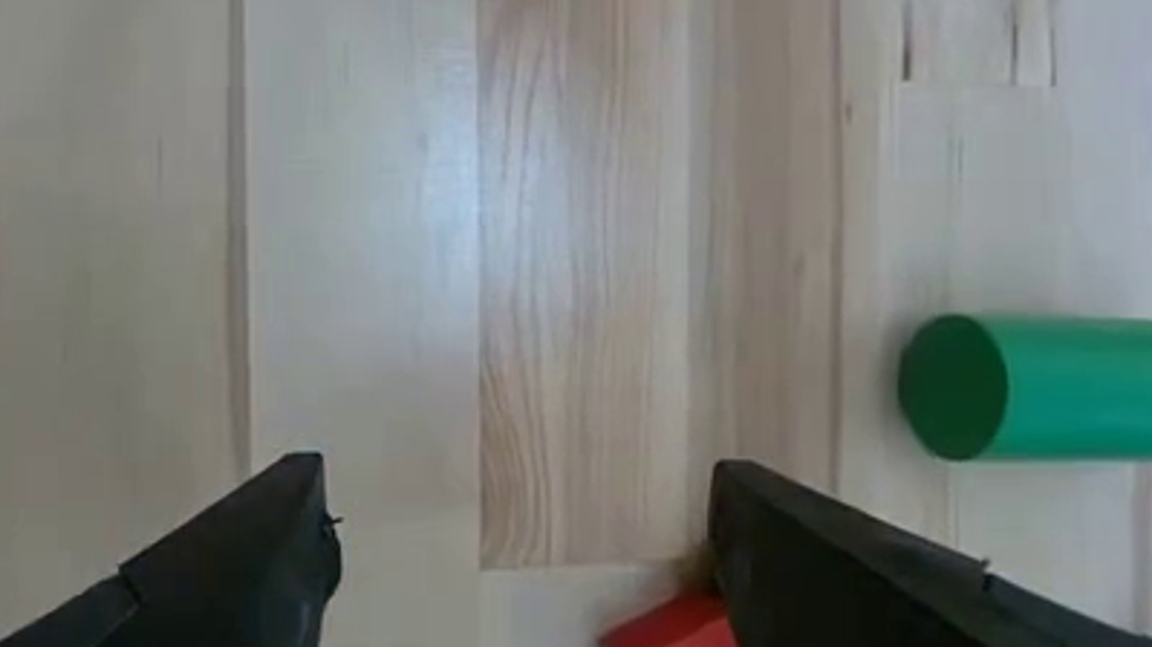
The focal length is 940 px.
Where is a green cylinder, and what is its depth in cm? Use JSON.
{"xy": [1020, 385], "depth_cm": 17.2}
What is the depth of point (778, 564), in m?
0.087
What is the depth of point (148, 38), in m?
0.168
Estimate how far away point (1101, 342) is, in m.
0.176
